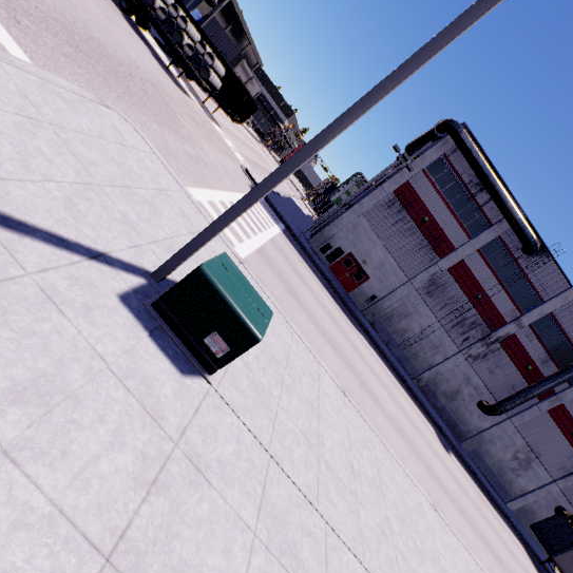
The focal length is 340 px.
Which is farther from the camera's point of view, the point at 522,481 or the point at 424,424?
the point at 522,481

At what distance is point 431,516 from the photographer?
1017 cm

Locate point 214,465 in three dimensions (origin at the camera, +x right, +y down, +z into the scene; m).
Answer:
(-0.86, 2.14, 4.03)

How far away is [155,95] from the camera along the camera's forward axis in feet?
49.1

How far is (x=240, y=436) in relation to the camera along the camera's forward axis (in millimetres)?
4790

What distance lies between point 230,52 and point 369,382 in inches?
2236

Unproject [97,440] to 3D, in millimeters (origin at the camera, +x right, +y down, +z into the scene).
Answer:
(-1699, 1382, 3004)

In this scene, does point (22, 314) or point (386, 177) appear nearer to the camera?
point (22, 314)

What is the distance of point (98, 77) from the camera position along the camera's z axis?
9.88 metres

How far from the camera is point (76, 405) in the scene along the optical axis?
3.03m

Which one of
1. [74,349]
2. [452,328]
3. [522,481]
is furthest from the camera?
[522,481]

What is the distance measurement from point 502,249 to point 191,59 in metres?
27.8

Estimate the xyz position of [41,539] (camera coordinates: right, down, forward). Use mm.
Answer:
(-1663, 1717, 2266)

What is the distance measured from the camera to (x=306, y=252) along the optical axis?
25069mm

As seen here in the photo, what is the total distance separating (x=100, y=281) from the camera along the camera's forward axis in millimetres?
4256

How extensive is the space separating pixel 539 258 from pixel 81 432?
33550 mm

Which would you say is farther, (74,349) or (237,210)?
(237,210)

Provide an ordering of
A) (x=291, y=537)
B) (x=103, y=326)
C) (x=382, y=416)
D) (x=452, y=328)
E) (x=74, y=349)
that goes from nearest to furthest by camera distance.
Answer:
(x=74, y=349), (x=103, y=326), (x=291, y=537), (x=382, y=416), (x=452, y=328)

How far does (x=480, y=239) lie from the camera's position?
91.7ft

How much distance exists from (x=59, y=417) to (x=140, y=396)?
937 mm

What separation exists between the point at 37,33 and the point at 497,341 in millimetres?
34510

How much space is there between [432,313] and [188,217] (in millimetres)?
26849

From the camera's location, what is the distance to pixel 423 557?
7752 mm
